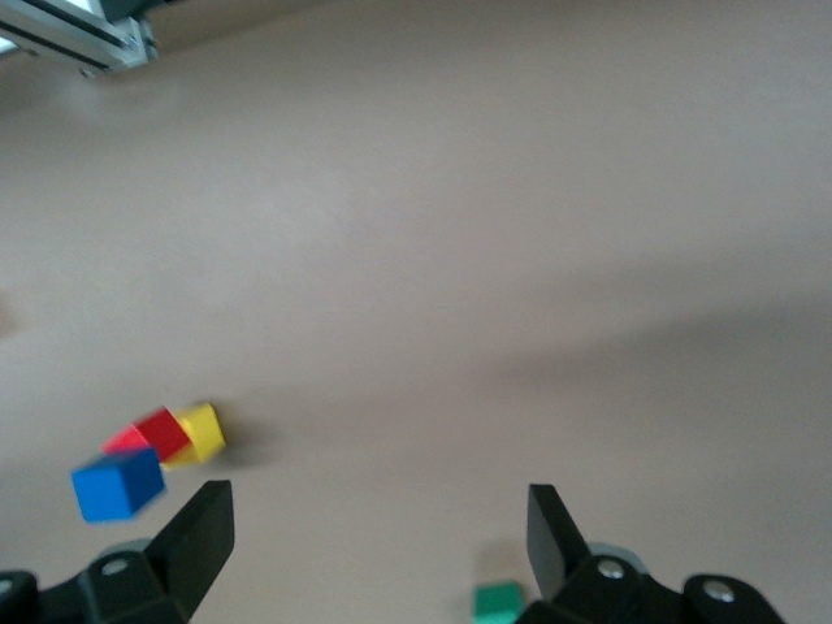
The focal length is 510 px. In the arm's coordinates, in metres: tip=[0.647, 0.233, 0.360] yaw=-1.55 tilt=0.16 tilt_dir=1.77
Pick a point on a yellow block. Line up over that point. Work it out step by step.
Yellow block: pixel (200, 423)
Where the gripper would land: (459, 322)
Offset right in the picture ≈ -0.279 m
Offset up in the picture ≈ -0.111 m
Picture right, in the arm's axes = (cos(yaw), sin(yaw)) = (cos(-1.55), sin(-1.55)) = (0.021, -1.000)
Picture up, in the arm's axes = (-sin(yaw), cos(yaw)) = (1.000, 0.021)
Move = offset right × picture right + offset up × picture up = -0.279 × (0.021, -1.000) + (-0.111) × (1.000, 0.021) = (-0.117, 0.277) m
Target = tip + move = (0.647, 0.233) + (-0.117, 0.277) = (0.530, 0.510) m
Length of the move = √((-0.117)² + 0.277²) = 0.301 m
Lined up already (within 0.02 m)? 0.301 ≥ 0.02, so no
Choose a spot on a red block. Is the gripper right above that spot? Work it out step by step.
Red block: pixel (157, 429)
Where the gripper would land: (459, 322)
Offset right in the picture ≈ -0.296 m
Offset up in the picture ≈ -0.101 m
Picture right, in the arm's axes = (cos(yaw), sin(yaw)) = (cos(-1.55), sin(-1.55)) = (0.021, -1.000)
Picture up, in the arm's axes = (-sin(yaw), cos(yaw)) = (1.000, 0.021)
Move = offset right × picture right + offset up × picture up = -0.296 × (0.021, -1.000) + (-0.101) × (1.000, 0.021) = (-0.107, 0.294) m
Target = tip + move = (0.647, 0.233) + (-0.107, 0.294) = (0.540, 0.527) m
Length of the move = √((-0.107)² + 0.294²) = 0.313 m
Lined up (within 0.02 m)? 0.313 ≥ 0.02, so no
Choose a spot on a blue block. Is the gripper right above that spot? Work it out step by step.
Blue block: pixel (117, 484)
Where the gripper would land: (459, 322)
Offset right in the picture ≈ -0.294 m
Offset up in the picture ≈ -0.128 m
Picture right, in the arm's axes = (cos(yaw), sin(yaw)) = (cos(-1.55), sin(-1.55)) = (0.021, -1.000)
Picture up, in the arm's axes = (-sin(yaw), cos(yaw)) = (1.000, 0.021)
Move = offset right × picture right + offset up × picture up = -0.294 × (0.021, -1.000) + (-0.128) × (1.000, 0.021) = (-0.134, 0.291) m
Target = tip + move = (0.647, 0.233) + (-0.134, 0.291) = (0.513, 0.524) m
Length of the move = √((-0.134)² + 0.291²) = 0.320 m
Lined up (within 0.02 m)? 0.320 ≥ 0.02, so no
